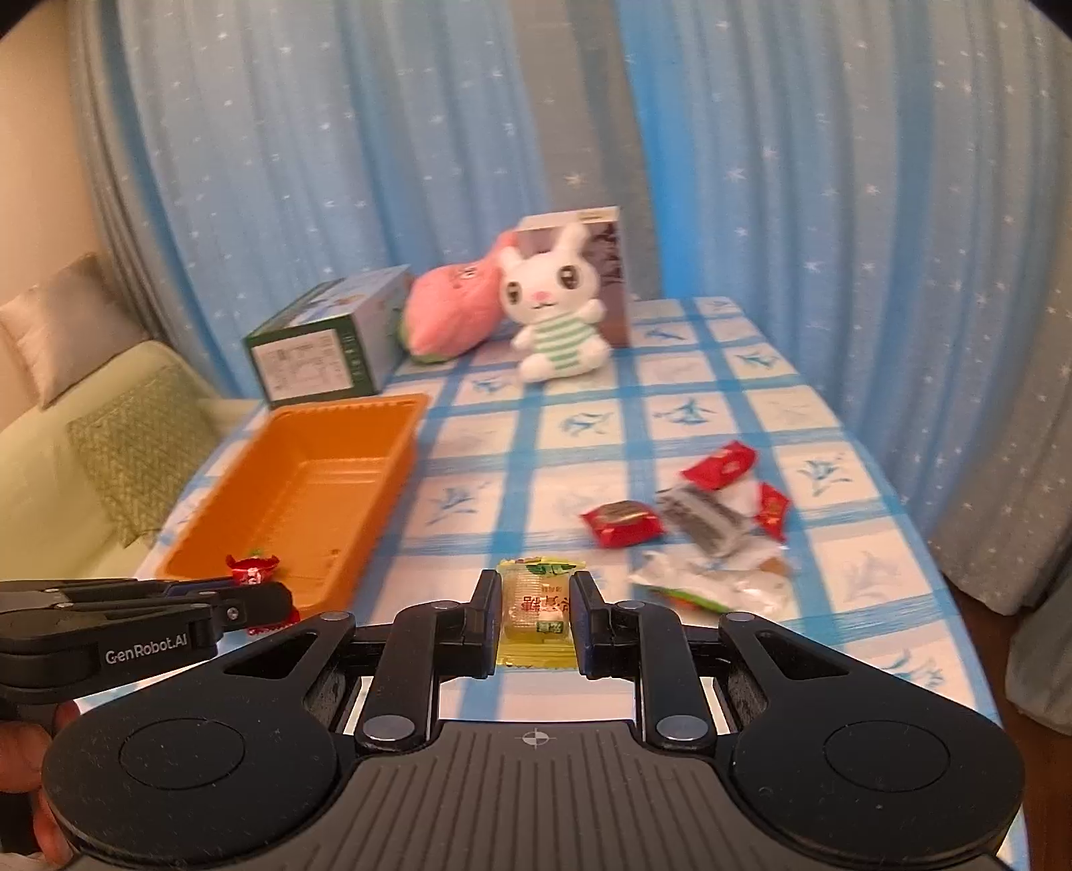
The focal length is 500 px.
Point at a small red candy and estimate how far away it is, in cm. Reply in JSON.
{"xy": [735, 457], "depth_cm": 42.2}
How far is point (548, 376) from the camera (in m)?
0.614
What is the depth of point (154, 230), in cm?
105.4
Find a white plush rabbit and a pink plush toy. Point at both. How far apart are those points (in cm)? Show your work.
White plush rabbit: at (549, 291), depth ≈ 57.2 cm
Pink plush toy: at (452, 307), depth ≈ 67.4 cm
Offset across the image ≈ 13.2 cm
Depth offset = 67.4 - 57.2 = 10.2 cm
Distance = √(offset across the image² + depth offset²) = √(13.2² + 10.2²) = 16.7 cm
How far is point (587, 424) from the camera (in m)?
0.540
